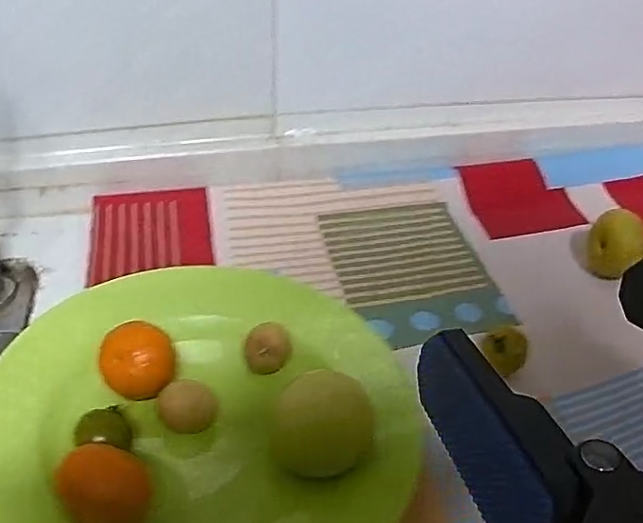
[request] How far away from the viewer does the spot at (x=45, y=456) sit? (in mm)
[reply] Close to 249 millimetres.
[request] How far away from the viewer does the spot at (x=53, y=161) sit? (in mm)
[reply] Close to 405 millimetres.
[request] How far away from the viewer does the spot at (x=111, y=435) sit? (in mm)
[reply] Close to 250 millimetres.
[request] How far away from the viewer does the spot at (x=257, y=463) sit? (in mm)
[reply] Close to 273 millimetres.
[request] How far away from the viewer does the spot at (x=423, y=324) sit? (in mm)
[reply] Close to 364 millimetres.
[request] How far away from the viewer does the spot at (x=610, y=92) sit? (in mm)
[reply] Close to 519 millimetres.
